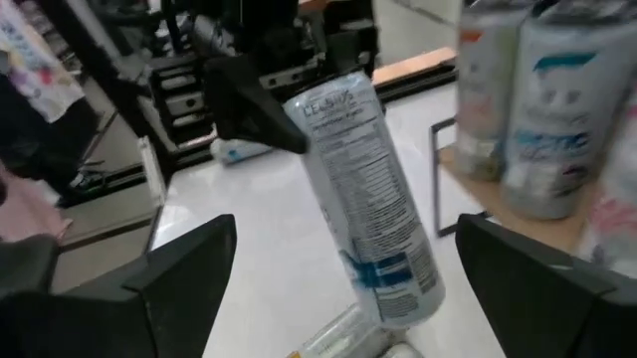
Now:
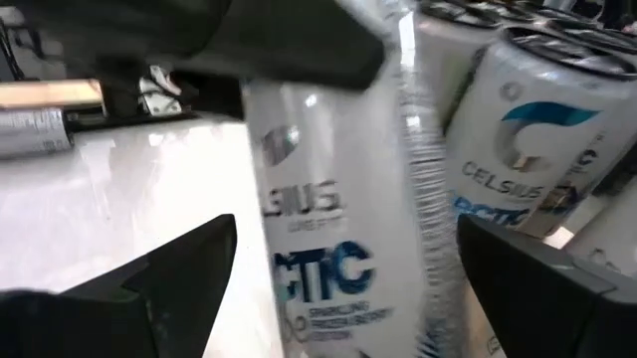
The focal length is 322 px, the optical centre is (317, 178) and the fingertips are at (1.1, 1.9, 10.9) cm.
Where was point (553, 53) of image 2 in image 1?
[562, 16]
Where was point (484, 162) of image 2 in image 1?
[531, 103]
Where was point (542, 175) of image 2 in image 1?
[580, 105]
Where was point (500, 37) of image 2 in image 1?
[527, 15]
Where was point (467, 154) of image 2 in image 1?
[521, 99]
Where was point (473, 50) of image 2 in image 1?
[515, 28]
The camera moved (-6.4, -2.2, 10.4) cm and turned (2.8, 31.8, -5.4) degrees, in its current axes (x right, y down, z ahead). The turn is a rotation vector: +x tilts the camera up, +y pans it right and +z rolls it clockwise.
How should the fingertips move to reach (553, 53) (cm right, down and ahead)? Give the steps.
Match in image 1: (562, 16)
Lens distortion: small
With the camera's turn undone = (562, 16) rotated by (-2.8, -31.8, 5.4) degrees = (356, 77)
Disparity in x = 356 - 553 = -197 px
Pixels from centre = 356 - 317 = 39 px
Depth = (focal length · move right - pixels from centre · move ahead) / disparity = (322 · (-6.4) - 39 · 10.4) / (-197) = (-2060.8 - 405.6) / (-197) = -2466.4 / (-197) = 12.5 cm
Right of the camera = (x - centre x) · depth / focal length = (553 - 317) · 12.5 / 322 = 9.2 cm
Down from the camera = (y - centre y) · depth / focal length = (53 - 178) · 12.5 / 322 = -4.9 cm
From the fingertips = (right, down, depth) - fingertips = (9.2, -4.9, 12.5) - (1.1, 1.9, 10.9) = (8.1, -6.8, 1.6) cm
Is that point where the fingertips would close? no
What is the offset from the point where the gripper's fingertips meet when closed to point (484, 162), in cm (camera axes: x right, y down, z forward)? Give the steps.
Match in image 1: (531, 103)
Lens distortion: small
With the camera's turn undone = (531, 103) rotated by (-2.8, -31.8, 5.4) degrees = (331, 140)
Disparity in x = 331 - 484 = -153 px
Pixels from centre = 331 - 317 = 14 px
Depth = (focal length · move right - pixels from centre · move ahead) / disparity = (322 · (-6.4) - 14 · 10.4) / (-153) = (-2060.8 - 145.6) / (-153) = -2206.4 / (-153) = 14.4 cm
Right of the camera = (x - centre x) · depth / focal length = (484 - 317) · 14.4 / 322 = 7.5 cm
Down from the camera = (y - centre y) · depth / focal length = (162 - 178) · 14.4 / 322 = -0.7 cm
From the fingertips = (right, down, depth) - fingertips = (7.5, -0.7, 14.4) - (1.1, 1.9, 10.9) = (6.4, -2.6, 3.5) cm
Is that point where the fingertips would close? no
